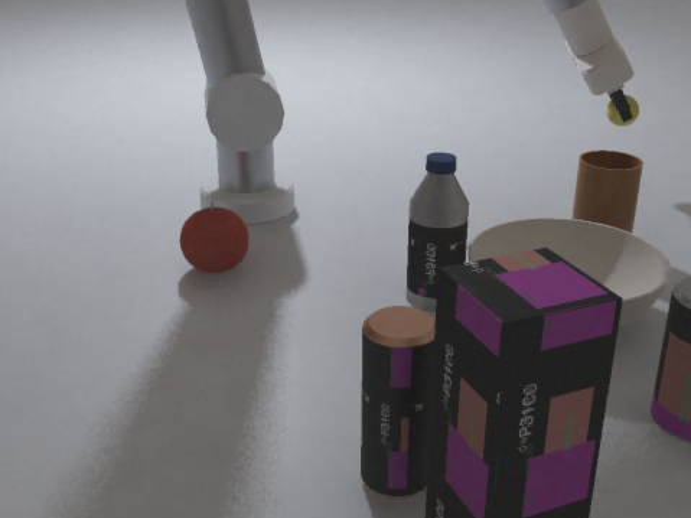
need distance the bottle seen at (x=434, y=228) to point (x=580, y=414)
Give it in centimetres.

~38.8 centimeters

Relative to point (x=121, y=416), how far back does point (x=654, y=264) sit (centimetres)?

~14.6 centimeters

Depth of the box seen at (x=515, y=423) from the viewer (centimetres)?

~45.5 centimeters

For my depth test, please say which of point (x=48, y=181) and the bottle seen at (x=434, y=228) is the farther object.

point (x=48, y=181)

